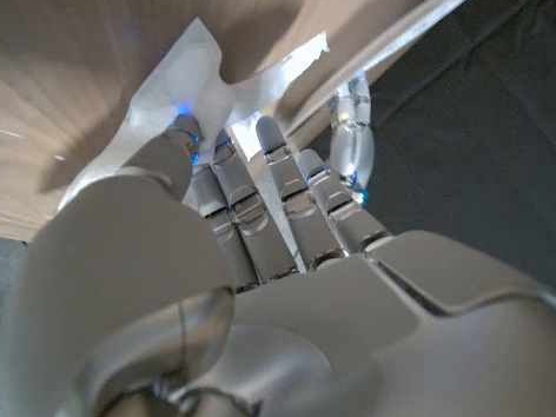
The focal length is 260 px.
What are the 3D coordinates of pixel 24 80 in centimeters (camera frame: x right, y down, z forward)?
(-9.2, -4.3, 8.6)

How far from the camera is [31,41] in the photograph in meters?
0.079

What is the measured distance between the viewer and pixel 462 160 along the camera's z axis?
666 millimetres

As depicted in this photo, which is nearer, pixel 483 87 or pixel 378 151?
pixel 483 87

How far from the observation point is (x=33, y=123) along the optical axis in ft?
0.339

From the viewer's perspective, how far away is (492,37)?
52.1 cm

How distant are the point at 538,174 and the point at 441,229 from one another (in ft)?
0.839

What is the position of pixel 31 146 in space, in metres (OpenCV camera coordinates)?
(-0.118, -0.027, 0.113)

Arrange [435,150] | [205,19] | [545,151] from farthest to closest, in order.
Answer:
[435,150] → [545,151] → [205,19]

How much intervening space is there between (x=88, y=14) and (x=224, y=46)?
3.15 inches

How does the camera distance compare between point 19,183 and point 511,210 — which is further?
point 511,210

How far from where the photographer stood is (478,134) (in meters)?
0.615

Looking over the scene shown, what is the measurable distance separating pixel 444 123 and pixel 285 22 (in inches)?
23.75

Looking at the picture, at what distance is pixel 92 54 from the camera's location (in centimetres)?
9.8

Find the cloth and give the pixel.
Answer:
(173, 78)

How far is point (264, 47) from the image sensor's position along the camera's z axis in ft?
0.613

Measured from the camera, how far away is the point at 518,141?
0.574 metres

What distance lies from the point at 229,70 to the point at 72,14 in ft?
0.354
